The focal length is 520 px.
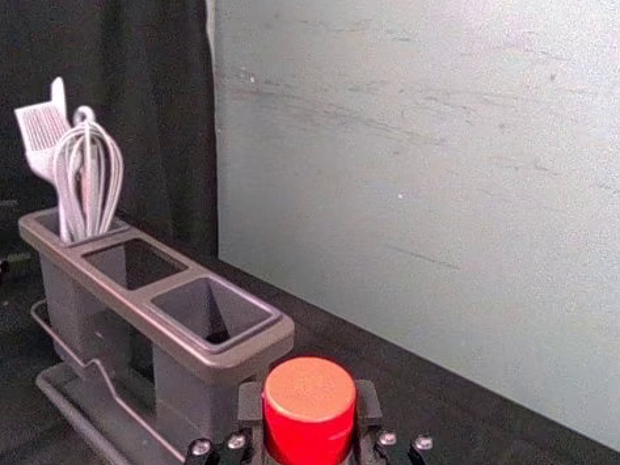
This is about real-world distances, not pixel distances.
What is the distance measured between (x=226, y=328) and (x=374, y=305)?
2.079 feet

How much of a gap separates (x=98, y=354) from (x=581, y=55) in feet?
2.022

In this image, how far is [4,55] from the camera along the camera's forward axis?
789 millimetres

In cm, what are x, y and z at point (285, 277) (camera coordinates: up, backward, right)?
(-8.9, -104.1, -5.1)

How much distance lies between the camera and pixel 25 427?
15.73 inches

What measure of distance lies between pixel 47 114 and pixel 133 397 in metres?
0.240

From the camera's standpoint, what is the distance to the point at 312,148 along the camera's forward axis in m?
0.899

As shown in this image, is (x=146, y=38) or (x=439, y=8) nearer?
(x=439, y=8)

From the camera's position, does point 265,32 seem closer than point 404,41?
No

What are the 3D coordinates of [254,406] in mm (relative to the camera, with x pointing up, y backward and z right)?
(-50, -149, -16)

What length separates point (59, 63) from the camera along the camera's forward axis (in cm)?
84.4

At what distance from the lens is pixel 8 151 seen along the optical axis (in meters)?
0.854

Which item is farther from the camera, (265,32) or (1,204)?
(265,32)

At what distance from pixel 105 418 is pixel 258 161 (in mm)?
649

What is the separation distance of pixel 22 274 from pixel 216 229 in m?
0.531

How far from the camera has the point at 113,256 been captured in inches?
13.77

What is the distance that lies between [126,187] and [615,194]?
820 millimetres

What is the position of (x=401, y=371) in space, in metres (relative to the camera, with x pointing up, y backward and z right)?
(-0.131, -0.500, 0.086)

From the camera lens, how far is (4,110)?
0.824m

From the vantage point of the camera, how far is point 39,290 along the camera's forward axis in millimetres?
572

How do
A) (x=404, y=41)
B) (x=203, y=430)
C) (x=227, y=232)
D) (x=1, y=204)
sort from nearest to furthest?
(x=203, y=430) < (x=1, y=204) < (x=404, y=41) < (x=227, y=232)

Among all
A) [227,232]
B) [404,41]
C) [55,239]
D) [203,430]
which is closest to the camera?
[203,430]

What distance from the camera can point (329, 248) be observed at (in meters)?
0.947
